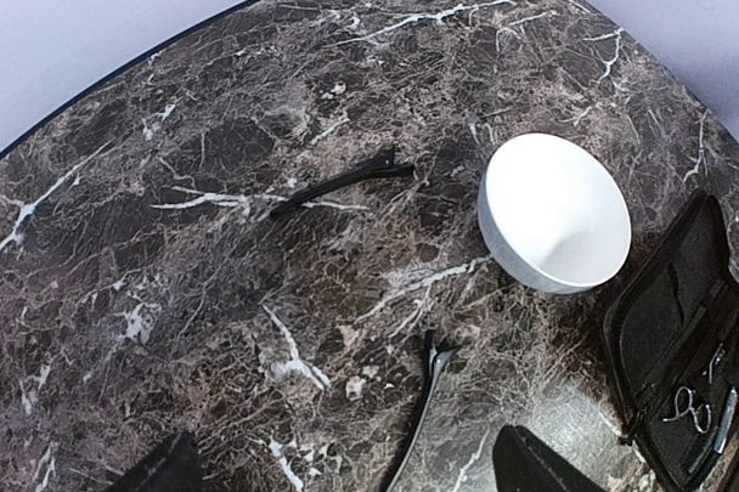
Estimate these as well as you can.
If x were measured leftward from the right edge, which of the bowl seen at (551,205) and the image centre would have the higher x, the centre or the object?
the centre
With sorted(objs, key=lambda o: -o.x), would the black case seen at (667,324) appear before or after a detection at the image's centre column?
before
